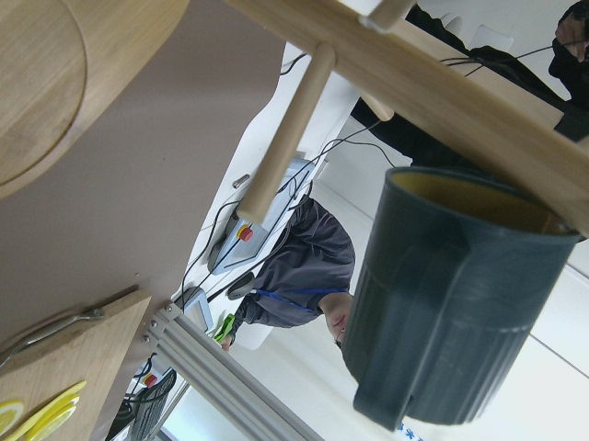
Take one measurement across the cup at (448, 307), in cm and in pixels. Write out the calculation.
Actual size: about 7.2 cm
Edge pixels: (363, 263), (521, 346)
Size in pixels = sqrt((521 - 363)^2 + (346 - 263)^2) = 178 px
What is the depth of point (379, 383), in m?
0.169
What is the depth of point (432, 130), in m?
0.167
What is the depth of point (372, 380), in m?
0.170
